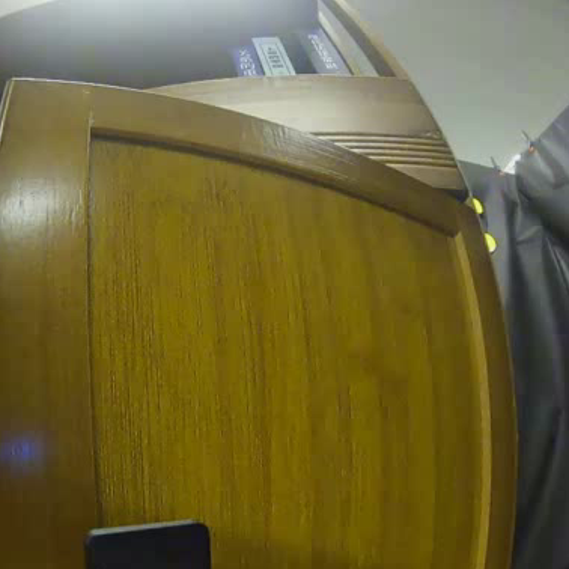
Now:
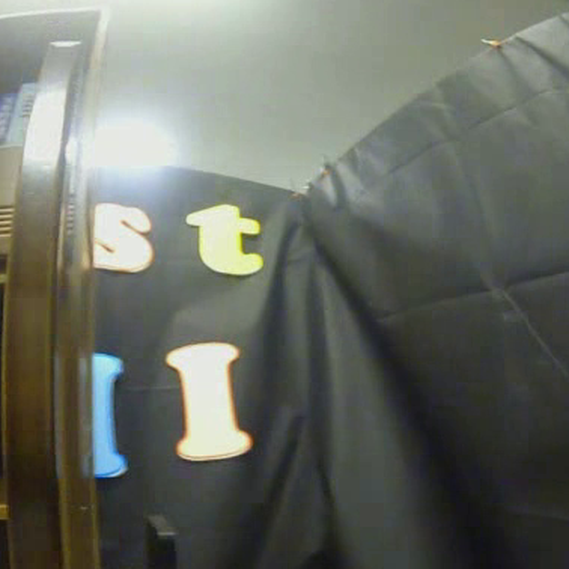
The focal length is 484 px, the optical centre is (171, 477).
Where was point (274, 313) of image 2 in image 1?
[520, 297]
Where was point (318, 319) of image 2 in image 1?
[565, 304]
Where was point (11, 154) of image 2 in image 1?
[343, 81]
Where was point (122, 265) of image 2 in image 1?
hidden
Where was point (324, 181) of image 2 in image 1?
[533, 157]
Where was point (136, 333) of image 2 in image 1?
hidden
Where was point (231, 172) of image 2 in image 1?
hidden
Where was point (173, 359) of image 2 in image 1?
hidden
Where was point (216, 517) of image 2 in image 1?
hidden
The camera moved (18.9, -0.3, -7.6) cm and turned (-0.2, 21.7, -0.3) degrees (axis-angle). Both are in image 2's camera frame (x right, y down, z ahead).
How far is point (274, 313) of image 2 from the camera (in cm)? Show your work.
Same point in image 1: (520, 297)
Lens distortion: too large to triangulate
Depth by eye ≈ 119.2 cm
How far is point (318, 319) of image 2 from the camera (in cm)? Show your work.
Same point in image 1: (565, 304)
Lens distortion: too large to triangulate
Depth by eye ≈ 113.3 cm
